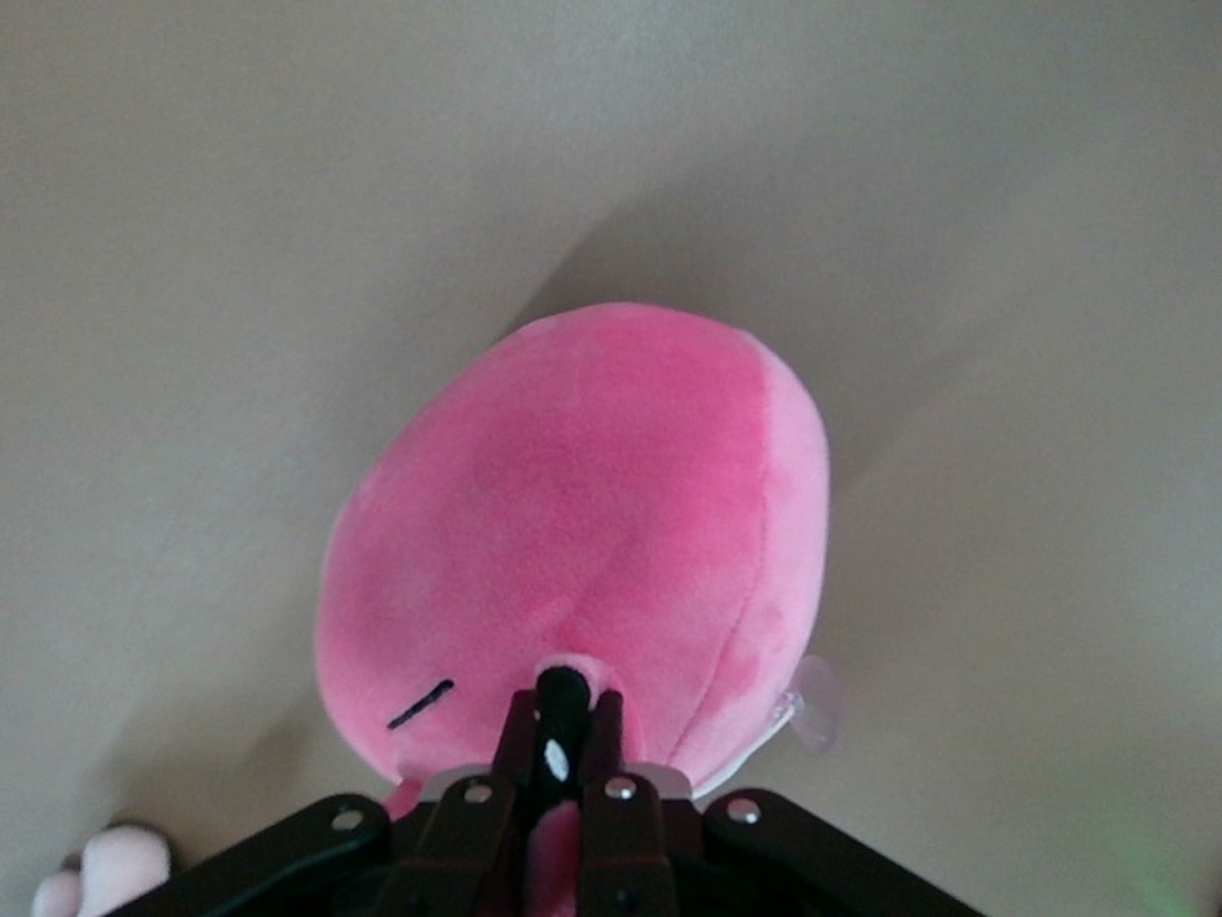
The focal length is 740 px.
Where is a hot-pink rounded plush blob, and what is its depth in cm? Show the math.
Position in the image: (604, 501)
Endpoints: (331, 543), (824, 546)
Apparent size = sqrt((824 - 331)^2 + (546 - 543)^2) = 493 px
True size ≈ 11.9 cm
Depth = focal length * true size / apparent size = 740 * 11.9 / 493 = 17.9 cm
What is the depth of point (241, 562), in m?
0.341
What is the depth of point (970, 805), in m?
0.411
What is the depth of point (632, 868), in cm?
9.1
